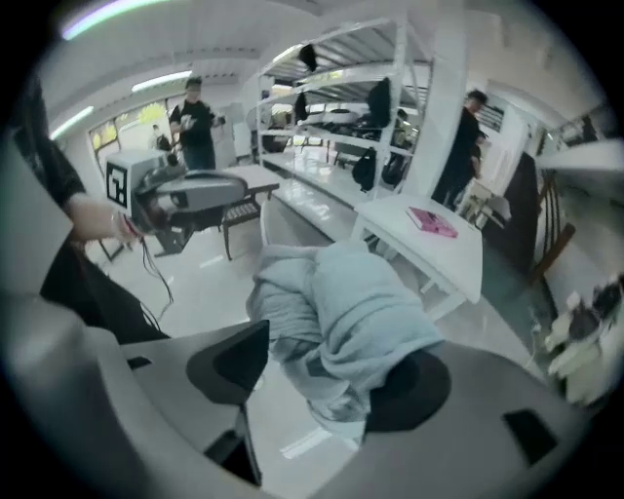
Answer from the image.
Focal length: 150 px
The spot at (381, 204) sits 0.70 m from the camera.
Looking through the camera, the spot at (272, 166) is about 2.62 m away.
Comparing the spot at (246, 293) with the spot at (370, 243), the nearer to the camera is the spot at (246, 293).
